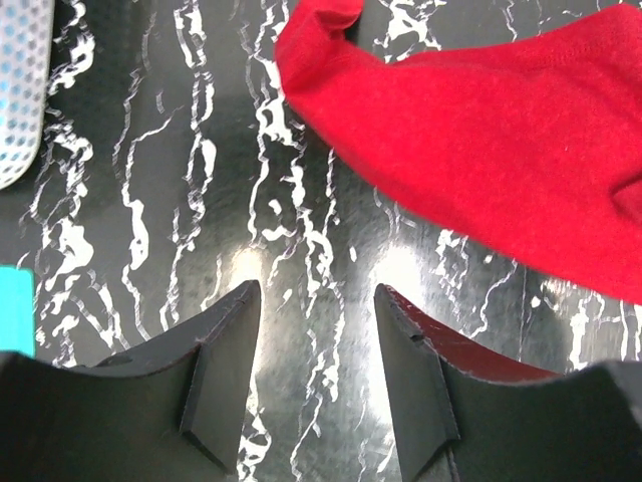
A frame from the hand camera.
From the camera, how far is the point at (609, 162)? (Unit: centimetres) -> 26.3 cm
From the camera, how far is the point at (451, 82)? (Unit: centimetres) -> 25.2 cm
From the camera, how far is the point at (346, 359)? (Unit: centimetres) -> 30.5 cm
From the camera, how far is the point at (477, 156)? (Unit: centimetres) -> 26.3 cm
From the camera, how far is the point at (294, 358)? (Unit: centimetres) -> 30.6 cm
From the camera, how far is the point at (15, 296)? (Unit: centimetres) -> 31.2 cm
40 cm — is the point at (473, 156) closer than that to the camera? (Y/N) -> Y
